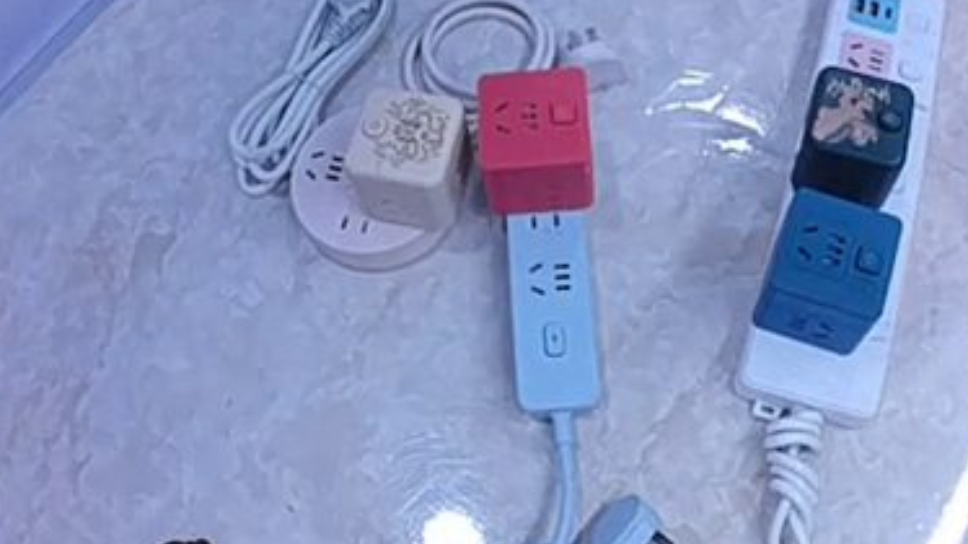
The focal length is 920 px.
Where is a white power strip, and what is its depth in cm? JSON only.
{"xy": [886, 24], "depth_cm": 58.2}
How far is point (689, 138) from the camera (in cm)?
57.4
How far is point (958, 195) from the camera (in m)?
0.55
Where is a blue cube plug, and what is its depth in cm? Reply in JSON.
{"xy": [824, 301], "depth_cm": 42.8}
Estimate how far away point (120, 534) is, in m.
0.45
